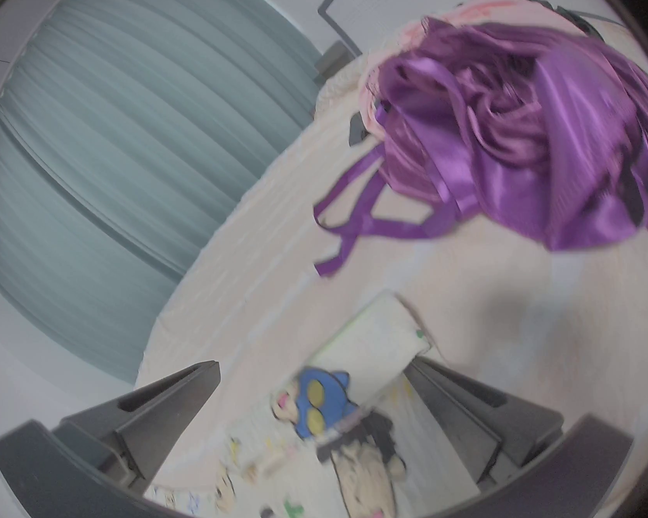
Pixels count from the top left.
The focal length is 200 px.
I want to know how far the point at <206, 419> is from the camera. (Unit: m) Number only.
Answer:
0.158
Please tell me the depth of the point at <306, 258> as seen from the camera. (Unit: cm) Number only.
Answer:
20.8
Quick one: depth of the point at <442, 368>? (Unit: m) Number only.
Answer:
0.071
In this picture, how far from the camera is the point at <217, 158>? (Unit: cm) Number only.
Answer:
100.5
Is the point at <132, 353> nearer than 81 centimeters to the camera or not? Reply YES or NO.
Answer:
NO
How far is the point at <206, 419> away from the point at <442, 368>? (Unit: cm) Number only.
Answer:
23.5
